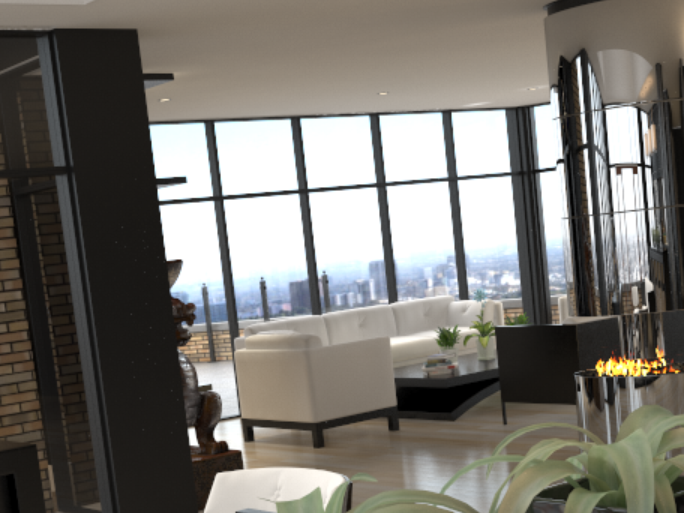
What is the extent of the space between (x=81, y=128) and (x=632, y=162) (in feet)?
10.2

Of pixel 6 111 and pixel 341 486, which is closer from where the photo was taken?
pixel 341 486

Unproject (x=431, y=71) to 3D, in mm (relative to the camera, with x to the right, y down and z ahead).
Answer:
(693, -1426, 10680)

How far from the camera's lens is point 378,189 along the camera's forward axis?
13565 mm

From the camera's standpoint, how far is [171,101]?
10.6 meters

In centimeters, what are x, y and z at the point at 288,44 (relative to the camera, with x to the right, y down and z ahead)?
(-33, -129, 843)

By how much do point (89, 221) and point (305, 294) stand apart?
602cm

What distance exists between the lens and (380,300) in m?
13.5

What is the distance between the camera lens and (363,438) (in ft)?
33.0

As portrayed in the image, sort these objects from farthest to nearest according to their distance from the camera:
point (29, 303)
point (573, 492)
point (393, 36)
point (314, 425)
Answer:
point (314, 425), point (393, 36), point (29, 303), point (573, 492)

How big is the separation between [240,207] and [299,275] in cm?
91

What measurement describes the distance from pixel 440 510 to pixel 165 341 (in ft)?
20.5

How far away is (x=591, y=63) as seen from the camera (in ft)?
25.7

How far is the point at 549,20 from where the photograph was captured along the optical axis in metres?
8.08

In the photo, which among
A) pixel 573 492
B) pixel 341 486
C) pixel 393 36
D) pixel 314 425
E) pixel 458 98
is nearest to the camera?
pixel 341 486

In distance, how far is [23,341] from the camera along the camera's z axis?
22.4ft

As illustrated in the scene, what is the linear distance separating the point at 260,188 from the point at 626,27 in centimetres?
552

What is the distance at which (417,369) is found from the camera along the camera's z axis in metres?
11.4

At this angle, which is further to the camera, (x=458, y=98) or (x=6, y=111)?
(x=458, y=98)

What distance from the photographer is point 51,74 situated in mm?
6999

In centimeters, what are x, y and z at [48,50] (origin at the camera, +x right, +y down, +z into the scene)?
(-151, -105, 700)

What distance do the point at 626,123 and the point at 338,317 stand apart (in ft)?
17.7
